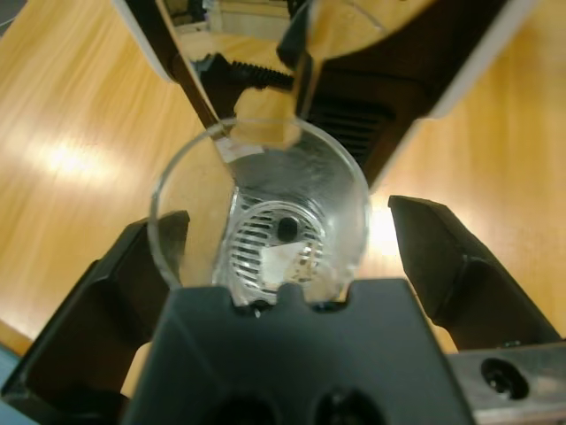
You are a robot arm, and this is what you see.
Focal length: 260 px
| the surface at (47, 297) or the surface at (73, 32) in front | The surface at (47, 297). |
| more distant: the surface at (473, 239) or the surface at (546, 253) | The surface at (546, 253). |
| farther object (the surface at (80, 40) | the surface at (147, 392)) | The surface at (80, 40). |
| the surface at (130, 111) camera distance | 0.23 meters. |
